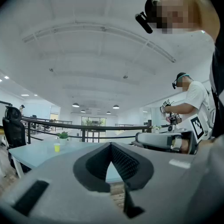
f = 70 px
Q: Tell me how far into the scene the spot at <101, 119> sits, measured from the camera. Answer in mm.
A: 6452 mm.
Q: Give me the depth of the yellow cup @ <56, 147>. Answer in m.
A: 0.506 m.
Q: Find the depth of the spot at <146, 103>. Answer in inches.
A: 156.8 in.
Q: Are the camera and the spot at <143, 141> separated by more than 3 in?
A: Yes.
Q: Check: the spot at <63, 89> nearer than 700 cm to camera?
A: Yes.
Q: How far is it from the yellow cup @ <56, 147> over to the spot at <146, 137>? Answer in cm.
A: 80.3 cm.
